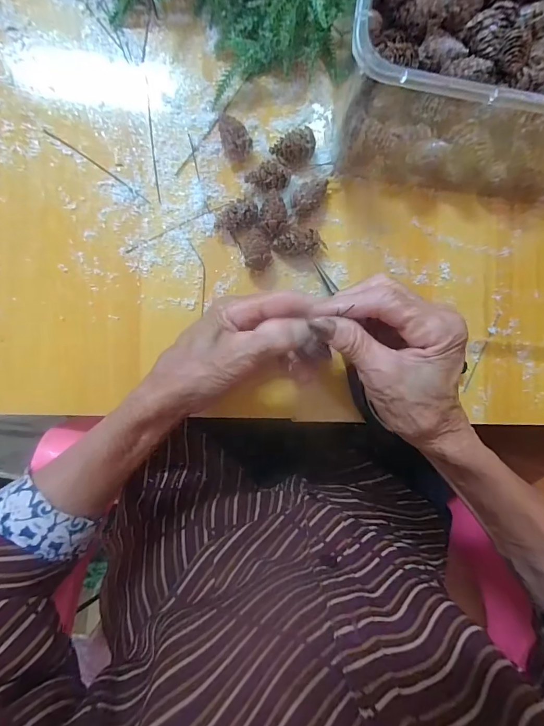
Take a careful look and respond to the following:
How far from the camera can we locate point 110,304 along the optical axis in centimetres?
31.0

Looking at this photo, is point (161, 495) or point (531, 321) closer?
point (531, 321)

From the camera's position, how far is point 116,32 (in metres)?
0.310

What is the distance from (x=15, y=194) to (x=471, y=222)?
379mm

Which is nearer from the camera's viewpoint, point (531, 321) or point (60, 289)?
point (60, 289)

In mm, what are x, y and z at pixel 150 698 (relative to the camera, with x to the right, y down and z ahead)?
(-63, 175, 201)

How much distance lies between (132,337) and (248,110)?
0.210 m

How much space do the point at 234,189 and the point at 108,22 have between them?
16.4 cm

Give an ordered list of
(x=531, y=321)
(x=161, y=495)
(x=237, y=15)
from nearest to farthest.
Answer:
(x=237, y=15) → (x=531, y=321) → (x=161, y=495)

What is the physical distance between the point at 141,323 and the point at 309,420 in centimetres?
15.9

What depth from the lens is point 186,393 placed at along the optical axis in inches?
9.72

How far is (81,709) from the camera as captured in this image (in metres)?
0.216

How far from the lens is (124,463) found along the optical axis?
27.1 centimetres

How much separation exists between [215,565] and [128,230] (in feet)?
0.916

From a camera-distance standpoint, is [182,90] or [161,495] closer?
[182,90]

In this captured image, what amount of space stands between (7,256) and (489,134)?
1.288 feet

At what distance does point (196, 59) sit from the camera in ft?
1.035

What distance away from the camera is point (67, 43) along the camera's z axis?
308 millimetres

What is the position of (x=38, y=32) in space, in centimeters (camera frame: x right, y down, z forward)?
(-18.6, -26.3, 30.6)

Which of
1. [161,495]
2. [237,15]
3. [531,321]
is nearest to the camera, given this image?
[237,15]

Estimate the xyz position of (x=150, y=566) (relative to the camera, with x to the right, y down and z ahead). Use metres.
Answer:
(-0.111, 0.185, 0.350)

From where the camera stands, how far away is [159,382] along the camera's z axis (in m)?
0.251

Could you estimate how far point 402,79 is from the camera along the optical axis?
18.1cm
